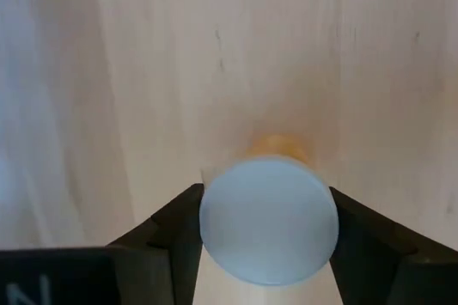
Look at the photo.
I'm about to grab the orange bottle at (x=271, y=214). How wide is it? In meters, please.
0.043 m
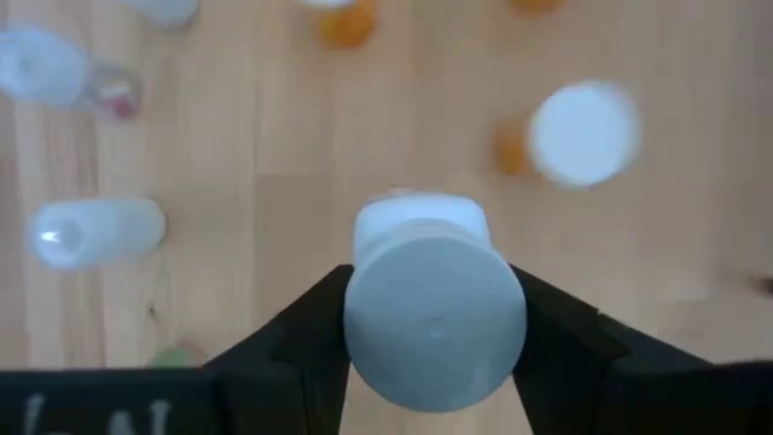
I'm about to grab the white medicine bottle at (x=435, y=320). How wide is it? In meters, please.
0.038 m
